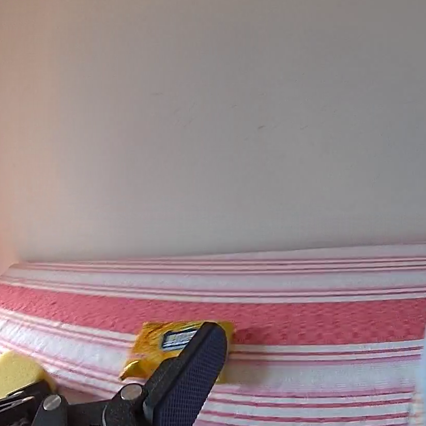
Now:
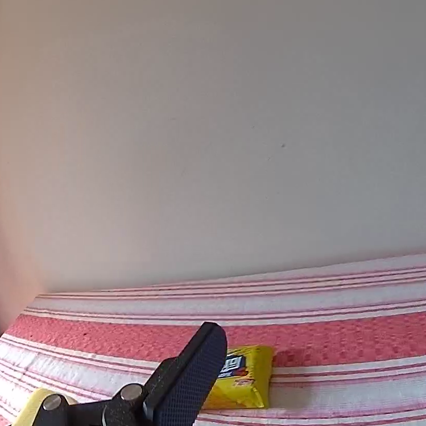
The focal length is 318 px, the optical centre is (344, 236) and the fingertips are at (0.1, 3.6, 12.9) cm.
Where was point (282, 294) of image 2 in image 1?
[246, 274]
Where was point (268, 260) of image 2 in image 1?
[236, 240]
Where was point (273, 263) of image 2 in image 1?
[239, 244]
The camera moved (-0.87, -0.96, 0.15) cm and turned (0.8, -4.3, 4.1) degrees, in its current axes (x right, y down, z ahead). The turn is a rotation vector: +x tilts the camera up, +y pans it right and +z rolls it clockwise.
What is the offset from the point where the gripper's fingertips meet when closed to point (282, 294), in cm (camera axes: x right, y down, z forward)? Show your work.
In image 1: (246, 274)
Lens distortion: small
Without the rotation = (246, 274) rotated by (-0.8, 4.3, -4.1) degrees = (274, 284)
Parallax in y = 284 − 294 = -10 px
Pixels from centre = 284 − 236 = 48 px
Depth = (focal length × move down − pixels from centre × move ahead) ÷ parallax = (318 × (-0.96) − 48 × 0.15) ÷ (-10) = (-305.28 − 7.2) ÷ (-10) = -312.48 ÷ (-10) = 31.2 cm
Right of the camera ≈ -6.3 cm
Down from the camera ≈ 5.9 cm
From the fingertips = (right, down, depth) − fingertips = (-6.3, 5.9, 31.2) − (0.1, 3.6, 12.9) = (-6.4, 2.3, 18.3) cm
Is that point where the fingertips would close? no
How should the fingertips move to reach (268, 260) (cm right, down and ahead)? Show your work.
In image 1: (236, 240)
Lens distortion: small
Without the rotation = (236, 240) rotated by (-0.8, 4.3, -4.1) degrees = (263, 251)
Parallax in y = 251 − 260 = -9 px, too small to triangulate
Depth by eye ≈ 35.3 cm
Right of the camera ≈ -8.6 cm
Down from the camera ≈ 2.7 cm
From the fingertips = (right, down, depth) − fingertips = (-8.6, 2.7, 35.3) − (0.1, 3.6, 12.9) = (-8.7, -0.9, 22.4) cm
Is that point where the fingertips would close? no
